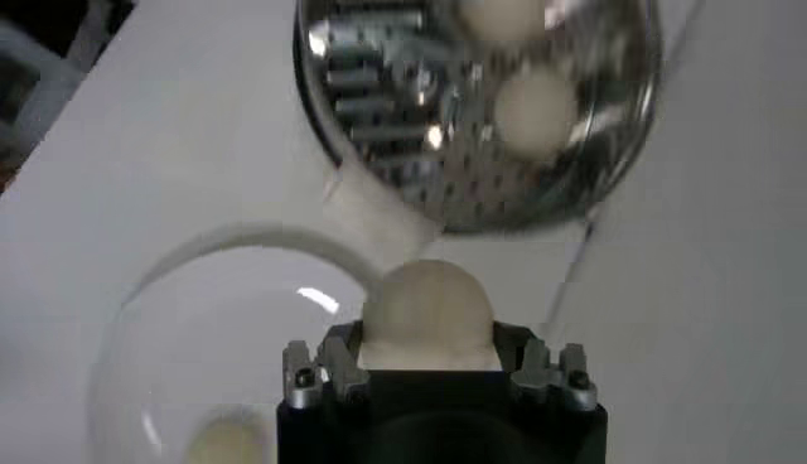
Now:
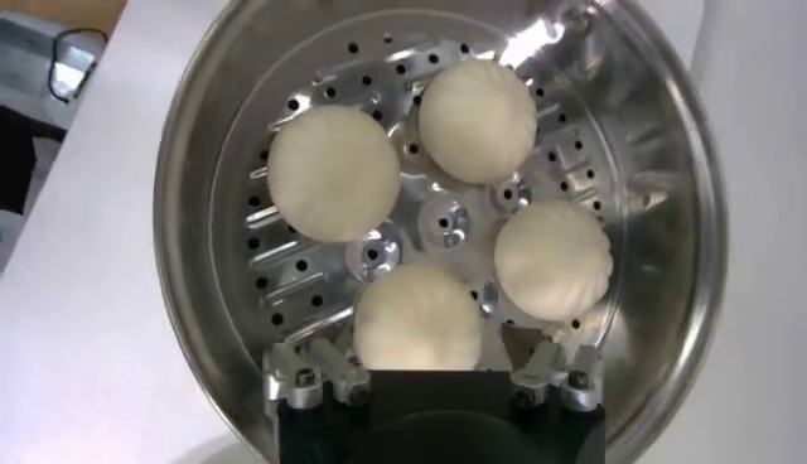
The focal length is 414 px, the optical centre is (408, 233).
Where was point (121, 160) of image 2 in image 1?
[219, 0]
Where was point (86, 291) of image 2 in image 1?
[167, 90]
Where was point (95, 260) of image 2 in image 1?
[180, 69]
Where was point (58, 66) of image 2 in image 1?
out of view
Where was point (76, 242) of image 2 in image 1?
[169, 50]
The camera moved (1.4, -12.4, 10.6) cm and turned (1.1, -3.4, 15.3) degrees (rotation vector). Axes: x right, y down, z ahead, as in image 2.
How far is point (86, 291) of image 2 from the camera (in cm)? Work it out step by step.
Match in image 1: (167, 90)
Lens distortion: small
Without the rotation = (167, 90) rotated by (-1.1, 3.4, -15.3) degrees = (173, 166)
Disparity in y = 166 - 291 = -125 px
Pixels from centre = 166 - 233 = -67 px
Depth = (focal length * move down - pixels from centre * move ahead) / disparity = (414 * (-12.4) - (-67) * 10.6) / (-125) = (-5133.6 - (-710.2)) / (-125) = -4423.4 / (-125) = 35.4 cm
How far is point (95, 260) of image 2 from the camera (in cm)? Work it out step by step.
Match in image 1: (180, 69)
Lens distortion: small
Without the rotation = (180, 69) rotated by (-1.1, 3.4, -15.3) degrees = (180, 143)
Disparity in y = 143 - 260 = -117 px
Pixels from centre = 143 - 233 = -90 px
Depth = (focal length * move down - pixels from centre * move ahead) / disparity = (414 * (-12.4) - (-90) * 10.6) / (-117) = (-5133.6 - (-954)) / (-117) = -4179.6 / (-117) = 35.7 cm
